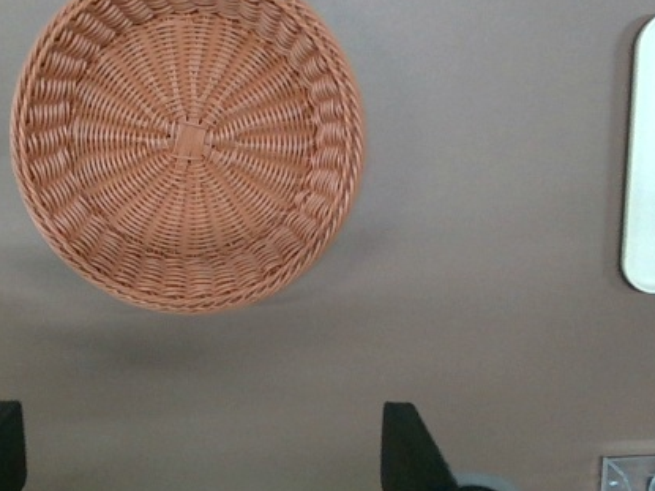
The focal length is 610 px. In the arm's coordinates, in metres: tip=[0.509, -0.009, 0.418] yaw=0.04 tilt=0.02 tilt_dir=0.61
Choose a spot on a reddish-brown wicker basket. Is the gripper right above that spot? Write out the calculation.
Reddish-brown wicker basket: pixel (188, 144)
Spot straight below the gripper: (231, 205)
Gap right in the picture ~ -0.037 m
Gap up in the picture ~ 0.056 m
Picture right, in the arm's axes = (cos(yaw), sin(yaw)) = (cos(0.04), sin(0.04)) = (0.999, 0.040)
Picture up, in the arm's axes = (-sin(yaw), cos(yaw)) = (-0.040, 0.999)
Move = gap right * picture right + gap up * picture up = -0.037 * (0.999, 0.040) + 0.056 * (-0.040, 0.999) = (-0.039, 0.054) m
Target = tip + move = (0.509, -0.009) + (-0.039, 0.054) = (0.470, 0.045) m
Distance to move = sqrt((-0.039)**2 + 0.054**2) = 0.067 m
Lined up (within 0.02 m)? 0.067 >= 0.02, so no
